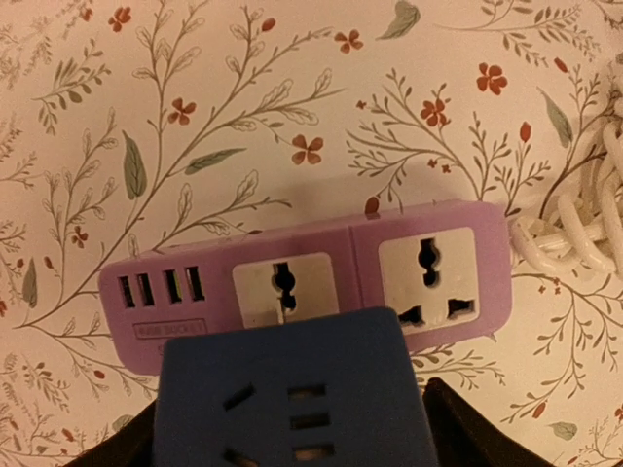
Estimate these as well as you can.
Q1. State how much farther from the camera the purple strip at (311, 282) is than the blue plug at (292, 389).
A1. about 37 millimetres

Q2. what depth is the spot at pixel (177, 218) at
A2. about 144 millimetres

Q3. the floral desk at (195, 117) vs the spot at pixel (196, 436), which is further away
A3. the floral desk at (195, 117)

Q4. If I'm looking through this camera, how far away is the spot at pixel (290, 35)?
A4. about 135 millimetres

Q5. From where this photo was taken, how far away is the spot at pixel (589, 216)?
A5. about 125 millimetres

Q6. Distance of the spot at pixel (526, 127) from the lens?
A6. about 128 millimetres

